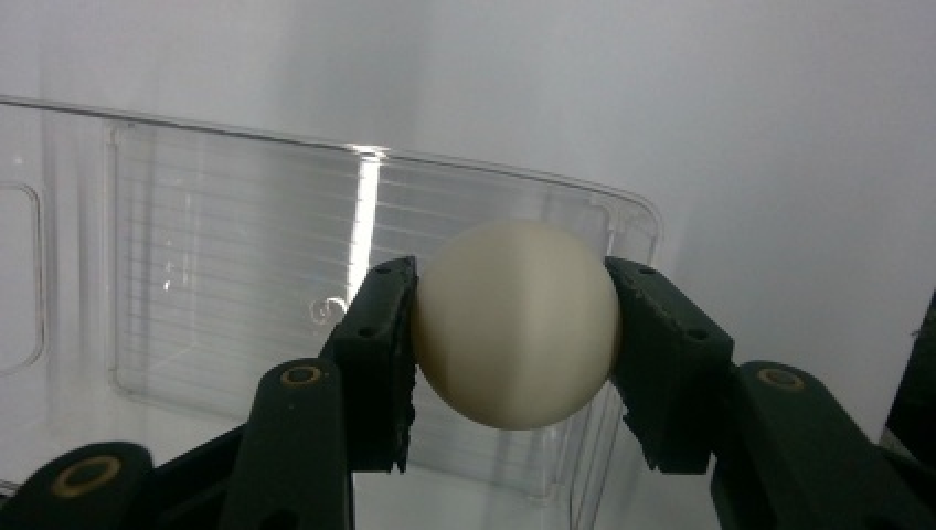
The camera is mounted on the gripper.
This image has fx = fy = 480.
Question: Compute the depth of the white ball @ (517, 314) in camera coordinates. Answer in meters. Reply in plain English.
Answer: From where the picture was taken, the white ball @ (517, 314) is about 0.082 meters away.

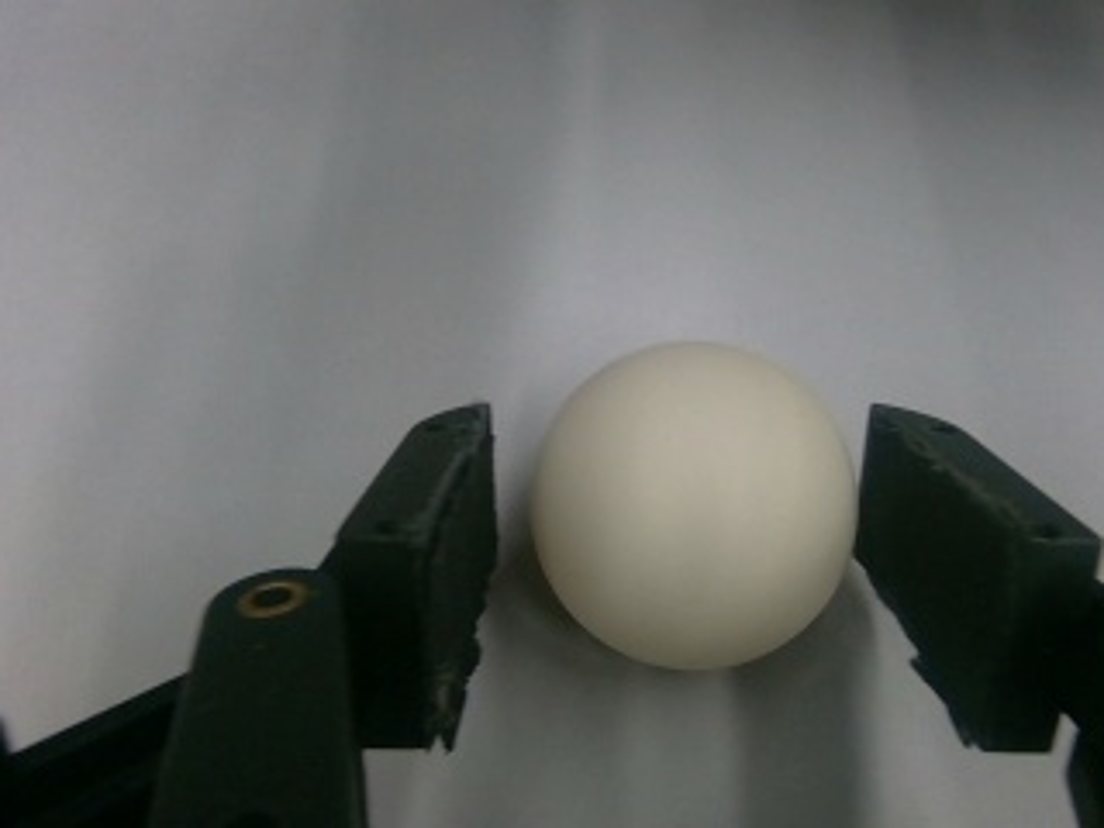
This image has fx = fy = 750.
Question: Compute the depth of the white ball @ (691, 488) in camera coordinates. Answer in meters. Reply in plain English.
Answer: From where the picture was taken, the white ball @ (691, 488) is about 0.079 meters away.

